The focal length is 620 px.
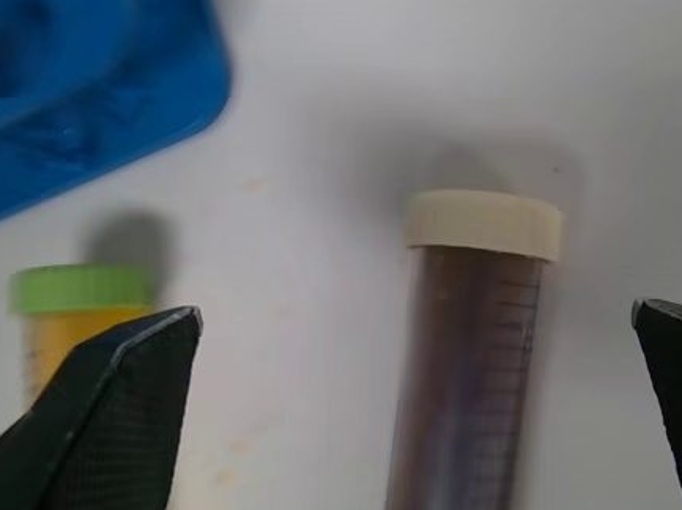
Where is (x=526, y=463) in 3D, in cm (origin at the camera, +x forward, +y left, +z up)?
(14.8, -4.5, -5.1)

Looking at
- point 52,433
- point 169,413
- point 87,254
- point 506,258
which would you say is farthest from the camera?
point 87,254

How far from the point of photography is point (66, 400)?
66 mm

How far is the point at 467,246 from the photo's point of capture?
13.6 cm

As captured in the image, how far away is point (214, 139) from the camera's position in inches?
7.37

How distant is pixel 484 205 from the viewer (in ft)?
0.448

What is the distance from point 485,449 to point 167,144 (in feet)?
0.401

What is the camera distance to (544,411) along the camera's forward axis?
0.484 ft

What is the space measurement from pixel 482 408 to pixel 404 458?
0.080ft

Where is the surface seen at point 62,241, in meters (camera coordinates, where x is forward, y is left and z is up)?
(0.203, 0.090, 0.004)

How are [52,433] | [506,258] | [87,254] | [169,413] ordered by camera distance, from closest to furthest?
1. [52,433]
2. [169,413]
3. [506,258]
4. [87,254]

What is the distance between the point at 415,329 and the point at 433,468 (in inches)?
1.29

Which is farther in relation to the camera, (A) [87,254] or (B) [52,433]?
(A) [87,254]

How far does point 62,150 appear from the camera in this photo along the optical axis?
0.608 feet

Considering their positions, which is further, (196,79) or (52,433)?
(196,79)

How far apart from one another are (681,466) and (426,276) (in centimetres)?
7.3

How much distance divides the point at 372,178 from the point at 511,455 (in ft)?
0.257

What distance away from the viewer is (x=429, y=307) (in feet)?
0.470

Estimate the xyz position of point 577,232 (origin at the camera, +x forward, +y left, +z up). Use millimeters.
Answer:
(149, -57, 6)

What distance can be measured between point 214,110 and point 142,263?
0.169 feet

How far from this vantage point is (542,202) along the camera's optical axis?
0.153 metres

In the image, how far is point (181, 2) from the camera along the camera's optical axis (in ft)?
0.584
